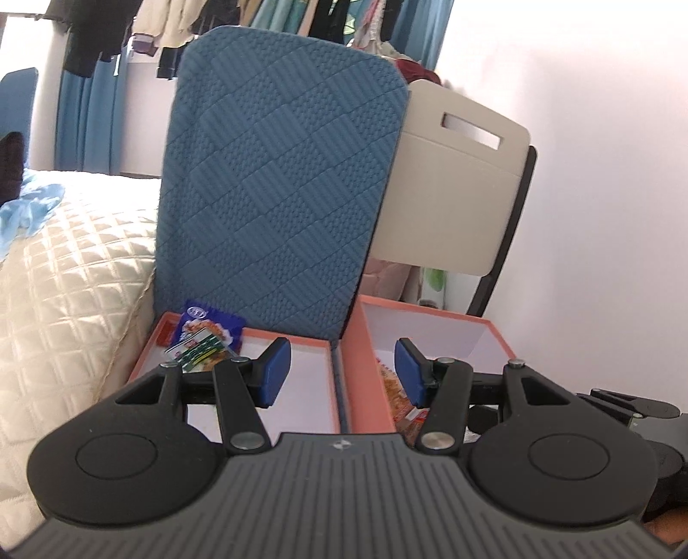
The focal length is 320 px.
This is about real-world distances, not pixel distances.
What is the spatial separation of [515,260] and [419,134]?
0.53m

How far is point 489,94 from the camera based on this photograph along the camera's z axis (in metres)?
0.97

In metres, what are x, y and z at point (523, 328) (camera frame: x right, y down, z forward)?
(0.485, 0.157, 0.759)

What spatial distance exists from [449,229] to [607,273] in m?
0.39

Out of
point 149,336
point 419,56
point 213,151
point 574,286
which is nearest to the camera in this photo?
point 213,151

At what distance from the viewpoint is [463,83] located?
1.13 m

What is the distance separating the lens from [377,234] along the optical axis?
22.15 inches

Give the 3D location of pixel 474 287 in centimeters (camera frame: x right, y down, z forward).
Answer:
(43.5, 5.6, 99.7)

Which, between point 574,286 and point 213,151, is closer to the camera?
point 213,151

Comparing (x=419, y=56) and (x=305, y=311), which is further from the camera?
(x=419, y=56)

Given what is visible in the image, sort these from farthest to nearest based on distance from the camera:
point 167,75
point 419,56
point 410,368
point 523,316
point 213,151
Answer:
point 419,56, point 167,75, point 523,316, point 213,151, point 410,368

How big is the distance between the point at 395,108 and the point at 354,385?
0.42 meters

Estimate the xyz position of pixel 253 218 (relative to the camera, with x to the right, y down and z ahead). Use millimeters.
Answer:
(-135, -79, 474)

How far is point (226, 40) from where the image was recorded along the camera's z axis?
35.2 centimetres

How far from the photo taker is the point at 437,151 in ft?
1.72

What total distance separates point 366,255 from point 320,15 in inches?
39.29

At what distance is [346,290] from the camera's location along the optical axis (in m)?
0.55

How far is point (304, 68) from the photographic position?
390mm

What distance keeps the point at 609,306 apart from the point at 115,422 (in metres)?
0.77

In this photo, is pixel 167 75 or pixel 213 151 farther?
pixel 167 75

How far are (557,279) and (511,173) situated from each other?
30.8 cm

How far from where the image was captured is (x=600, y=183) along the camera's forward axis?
0.55m

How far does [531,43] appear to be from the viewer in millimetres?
721
